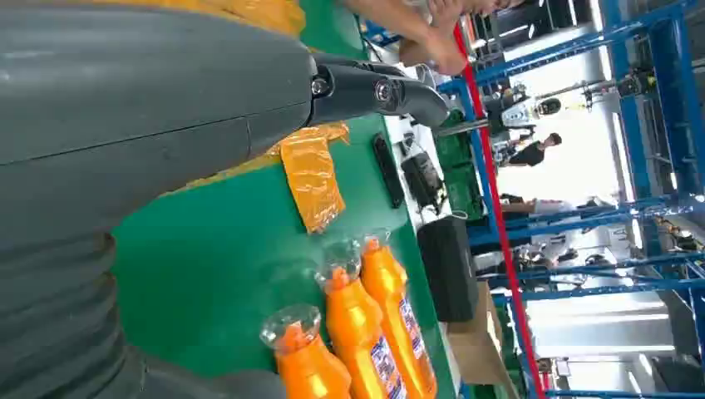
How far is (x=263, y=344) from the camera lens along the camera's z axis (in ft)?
1.218

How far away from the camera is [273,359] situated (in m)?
0.379

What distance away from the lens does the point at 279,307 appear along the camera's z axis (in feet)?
1.338
